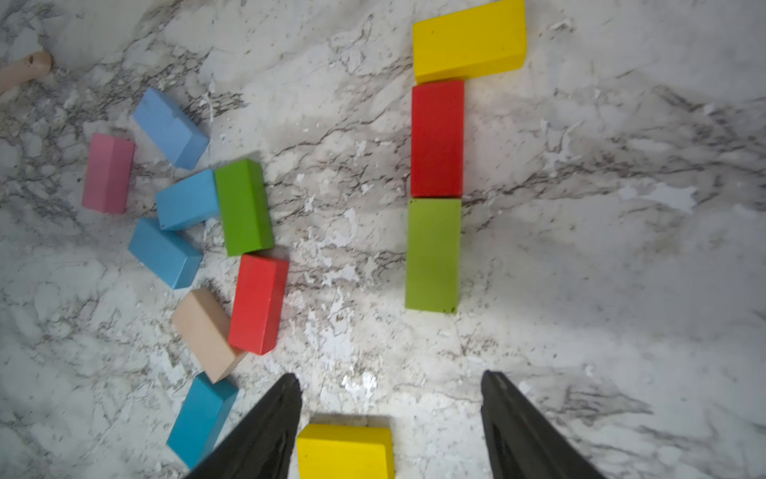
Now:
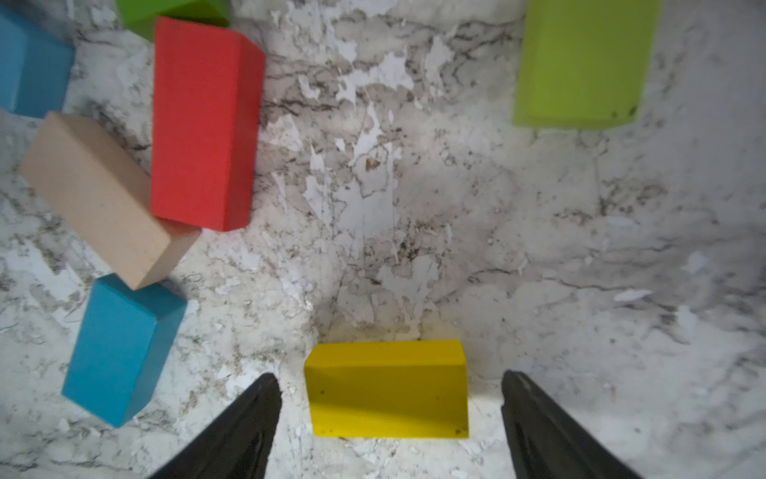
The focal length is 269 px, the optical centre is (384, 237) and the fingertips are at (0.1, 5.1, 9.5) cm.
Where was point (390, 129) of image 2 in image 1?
[348, 300]
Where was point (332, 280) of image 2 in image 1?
[318, 383]
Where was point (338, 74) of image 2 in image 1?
[323, 272]
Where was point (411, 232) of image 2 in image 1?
[360, 357]
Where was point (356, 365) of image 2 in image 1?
[324, 440]
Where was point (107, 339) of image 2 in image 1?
[195, 412]
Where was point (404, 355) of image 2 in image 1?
[352, 436]
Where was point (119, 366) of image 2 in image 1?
[198, 428]
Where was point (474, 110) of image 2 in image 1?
[389, 293]
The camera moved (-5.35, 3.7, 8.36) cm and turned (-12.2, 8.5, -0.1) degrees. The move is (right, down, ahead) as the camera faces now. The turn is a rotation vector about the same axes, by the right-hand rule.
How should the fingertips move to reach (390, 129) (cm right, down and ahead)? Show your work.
Same point in image 1: (348, 300)
Lens distortion: small, but non-square pixels can throw off triangulation
Depth ~ 9.6 cm
Right of the camera ~ 0.2 cm
Down from the camera ~ -3.6 cm
Offset = (right, down, depth) - fingertips = (0.2, -3.6, 9.6) - (0.1, 5.1, 9.5) = (0.1, -8.7, 0.1) cm
Is that point where the fingertips would close? no
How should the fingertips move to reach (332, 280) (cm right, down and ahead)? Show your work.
Same point in image 1: (318, 383)
Lens distortion: small
Without the rotation = (318, 383) rotated by (12.2, -8.5, 0.1) degrees = (281, 320)
Shift in x = 281 - 332 = -51 px
Pixels from centre = 281 - 384 = -103 px
Depth = (focal length * move right - pixels from centre * move ahead) / shift = (269 * (-5.35) - (-103) * 8.36) / (-51) = (-1439.15 - (-861.08)) / (-51) = -578.07 / (-51) = 11.3 cm
Right of the camera = (x - centre x) * depth / focal length = (332 - 384) * 11.3 / 269 = -2.2 cm
Down from the camera = (y - centre y) * depth / focal length = (280 - 237) * 11.3 / 269 = 1.8 cm
Offset = (right, down, depth) - fingertips = (-2.2, 1.8, 11.3) - (0.1, 5.1, 9.5) = (-2.3, -3.3, 1.8) cm
Is that point where the fingertips would close? no
